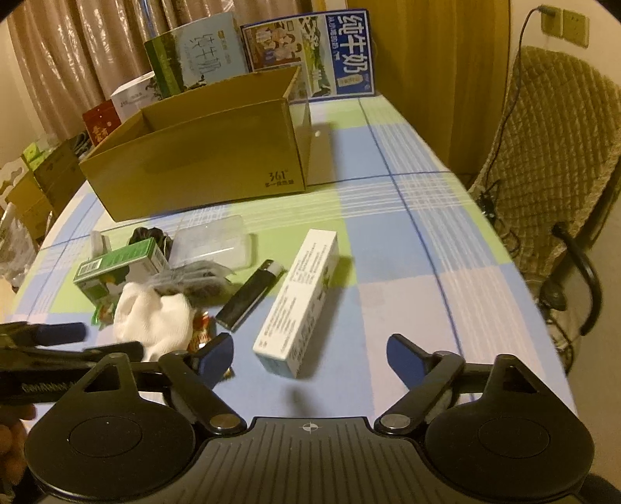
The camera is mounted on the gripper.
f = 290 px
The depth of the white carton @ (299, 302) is 211mm.
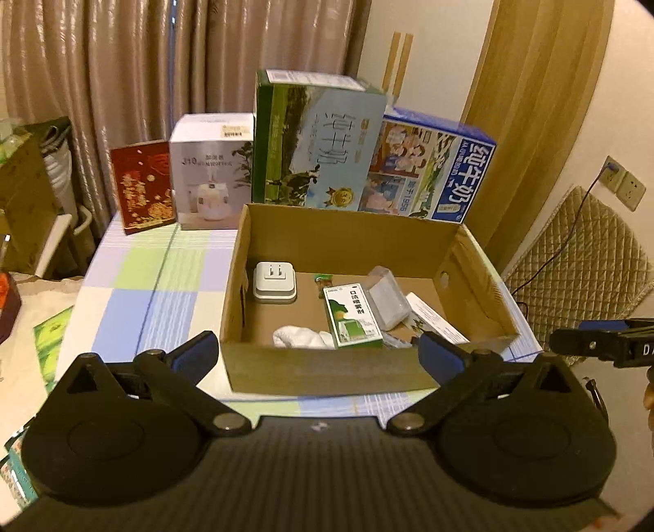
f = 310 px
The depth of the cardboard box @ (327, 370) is 293mm.
